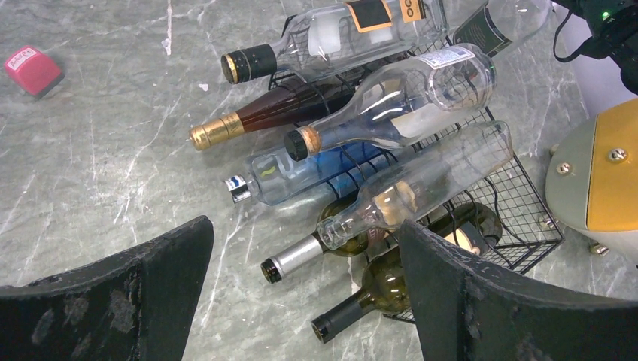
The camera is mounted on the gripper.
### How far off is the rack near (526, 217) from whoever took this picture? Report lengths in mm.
571 mm

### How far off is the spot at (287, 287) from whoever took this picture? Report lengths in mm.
422 mm

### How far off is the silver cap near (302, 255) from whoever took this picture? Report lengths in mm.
375 mm

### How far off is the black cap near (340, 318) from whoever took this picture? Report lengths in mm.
375 mm

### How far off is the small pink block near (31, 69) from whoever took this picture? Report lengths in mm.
357 mm

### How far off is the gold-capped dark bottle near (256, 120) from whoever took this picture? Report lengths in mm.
411 mm

